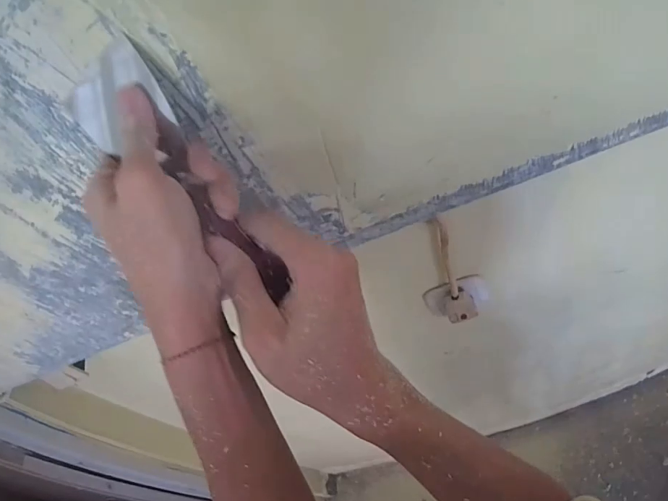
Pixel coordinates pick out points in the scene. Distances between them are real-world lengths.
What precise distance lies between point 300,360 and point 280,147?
0.450 feet

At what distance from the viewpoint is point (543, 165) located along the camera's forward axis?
0.309m

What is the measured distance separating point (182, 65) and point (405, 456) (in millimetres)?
264

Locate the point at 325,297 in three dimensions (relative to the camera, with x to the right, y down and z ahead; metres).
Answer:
(-0.004, 0.023, 0.222)

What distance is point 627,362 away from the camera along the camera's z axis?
1.016 meters

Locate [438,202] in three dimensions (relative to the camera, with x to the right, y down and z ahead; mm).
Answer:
(80, -37, 334)

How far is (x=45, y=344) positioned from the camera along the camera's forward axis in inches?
17.84

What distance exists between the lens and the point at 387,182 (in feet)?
1.028

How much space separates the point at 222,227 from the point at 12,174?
178 mm

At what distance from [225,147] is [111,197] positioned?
0.300ft

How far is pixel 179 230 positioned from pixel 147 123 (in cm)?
6.3

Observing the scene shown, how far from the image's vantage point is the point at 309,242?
0.752 feet

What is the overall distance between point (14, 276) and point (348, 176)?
328 mm

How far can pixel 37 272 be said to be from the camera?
347 millimetres

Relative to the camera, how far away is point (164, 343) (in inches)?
8.37

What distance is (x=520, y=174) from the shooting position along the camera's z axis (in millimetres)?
314

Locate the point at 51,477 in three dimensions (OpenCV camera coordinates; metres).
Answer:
(-0.657, 0.518, 0.778)

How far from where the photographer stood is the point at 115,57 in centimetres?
21.0
